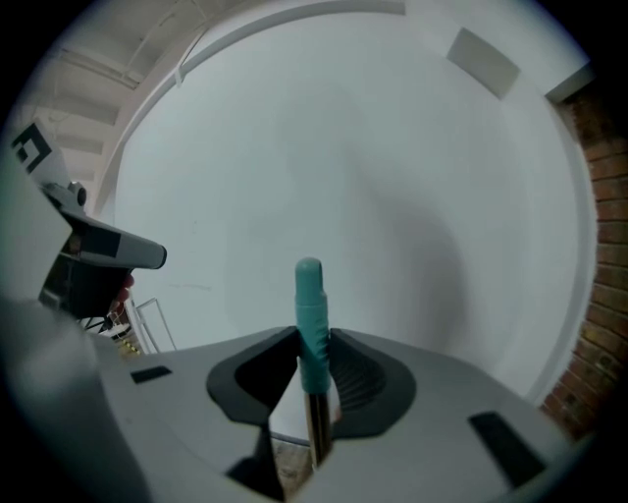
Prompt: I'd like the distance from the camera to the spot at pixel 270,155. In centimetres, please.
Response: 30.3cm.

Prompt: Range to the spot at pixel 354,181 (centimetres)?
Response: 27.2cm.

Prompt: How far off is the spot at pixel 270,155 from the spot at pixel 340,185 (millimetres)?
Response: 182mm.

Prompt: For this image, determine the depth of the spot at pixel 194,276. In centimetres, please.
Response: 39.5cm.

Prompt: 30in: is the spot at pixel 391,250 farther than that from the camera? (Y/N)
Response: N.

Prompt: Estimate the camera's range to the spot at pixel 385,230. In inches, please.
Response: 10.6in.

